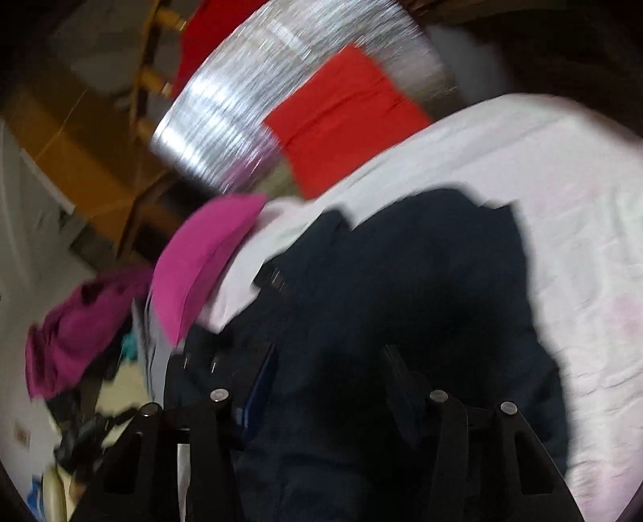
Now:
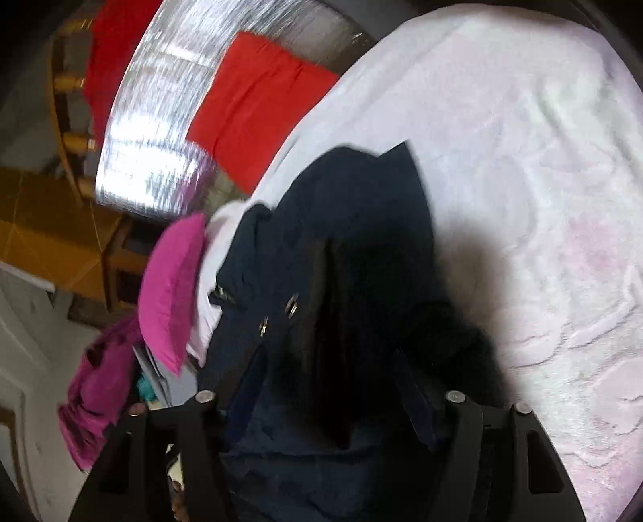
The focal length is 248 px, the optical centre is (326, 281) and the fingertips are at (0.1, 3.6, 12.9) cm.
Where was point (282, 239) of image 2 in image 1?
[365, 251]
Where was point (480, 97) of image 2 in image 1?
[570, 185]
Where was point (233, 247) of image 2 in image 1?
[300, 242]
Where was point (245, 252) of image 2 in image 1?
[316, 250]
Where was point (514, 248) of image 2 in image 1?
[580, 308]
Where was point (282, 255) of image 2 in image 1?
[360, 265]
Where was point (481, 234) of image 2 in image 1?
[560, 293]
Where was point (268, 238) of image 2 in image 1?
[347, 245]
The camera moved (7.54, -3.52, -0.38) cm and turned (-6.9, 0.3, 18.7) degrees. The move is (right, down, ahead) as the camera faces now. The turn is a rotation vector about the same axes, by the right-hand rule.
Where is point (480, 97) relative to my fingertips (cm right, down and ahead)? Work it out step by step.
Same point in image 1: (570, 185)
Lens distortion: too large to triangulate
Estimated depth ≈ 13.3 cm
Right of the camera ≈ 12.8 cm
Down from the camera ≈ -15.4 cm
From the fingertips = (right, down, depth) - fingertips = (12.8, -15.4, 13.3) - (0.1, 3.6, 12.9) = (12.7, -19.0, 0.4) cm
If I closed now, would that point be between the fingertips? no
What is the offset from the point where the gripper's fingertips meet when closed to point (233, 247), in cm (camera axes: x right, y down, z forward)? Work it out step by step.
Same point in image 1: (300, 242)
Lens distortion: too large to triangulate
Estimated depth ≈ 33.8 cm
Right of the camera ≈ -13.4 cm
Down from the camera ≈ -4.8 cm
From the fingertips = (right, down, depth) - fingertips = (-13.4, -4.8, 33.8) - (0.1, 3.6, 12.9) = (-13.5, -8.4, 20.9) cm
If I closed now, would that point be between the fingertips? no
